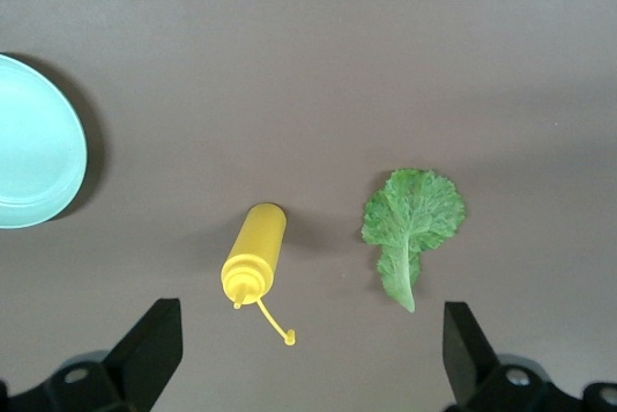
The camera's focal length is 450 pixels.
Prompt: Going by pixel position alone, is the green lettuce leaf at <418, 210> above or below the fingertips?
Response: above

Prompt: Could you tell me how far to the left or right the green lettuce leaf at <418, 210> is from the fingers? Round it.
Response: right 10cm

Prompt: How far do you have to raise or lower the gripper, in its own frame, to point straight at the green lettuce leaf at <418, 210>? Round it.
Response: down 5cm

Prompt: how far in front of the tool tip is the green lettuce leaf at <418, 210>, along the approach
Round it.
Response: about 35cm

